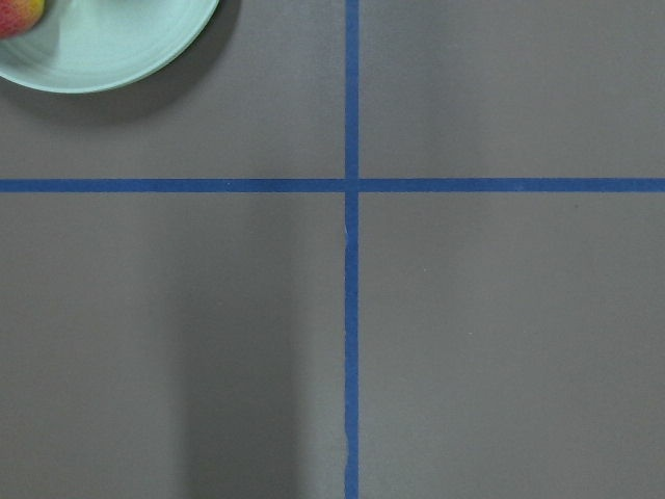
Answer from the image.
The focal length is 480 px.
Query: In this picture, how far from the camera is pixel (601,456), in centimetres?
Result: 35.5 centimetres.
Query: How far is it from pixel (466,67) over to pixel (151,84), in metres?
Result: 0.243 metres.
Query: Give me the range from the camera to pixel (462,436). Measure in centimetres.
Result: 35.8 centimetres.
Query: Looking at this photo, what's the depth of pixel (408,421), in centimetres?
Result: 36.0 centimetres.
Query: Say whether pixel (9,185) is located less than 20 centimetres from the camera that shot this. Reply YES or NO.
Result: NO.
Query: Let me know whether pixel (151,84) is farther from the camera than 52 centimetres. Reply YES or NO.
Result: NO.
